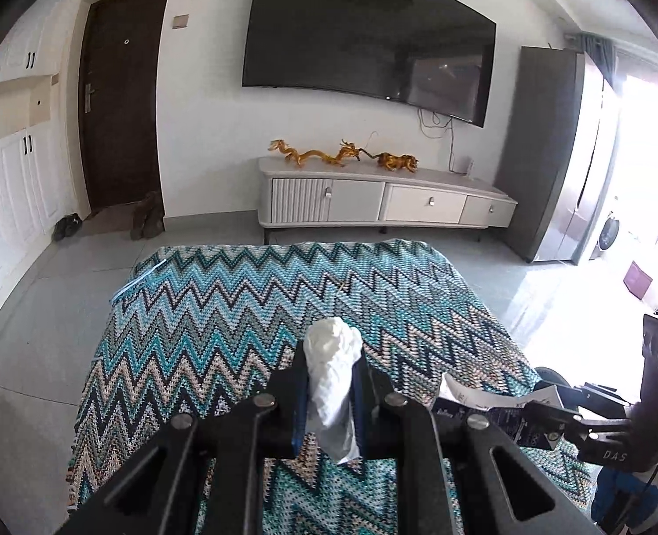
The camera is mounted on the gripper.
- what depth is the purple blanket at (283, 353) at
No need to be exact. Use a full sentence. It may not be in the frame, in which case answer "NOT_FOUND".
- NOT_FOUND
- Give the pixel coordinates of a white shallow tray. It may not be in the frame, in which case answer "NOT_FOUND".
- NOT_FOUND
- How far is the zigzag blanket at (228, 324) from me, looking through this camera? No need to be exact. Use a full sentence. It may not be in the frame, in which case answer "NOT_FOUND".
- The photo places the zigzag blanket at (228, 324) at a depth of 0.33 meters.
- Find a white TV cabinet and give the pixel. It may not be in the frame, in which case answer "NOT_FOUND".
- (387, 201)
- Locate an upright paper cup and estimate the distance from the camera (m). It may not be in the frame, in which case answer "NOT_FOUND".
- NOT_FOUND
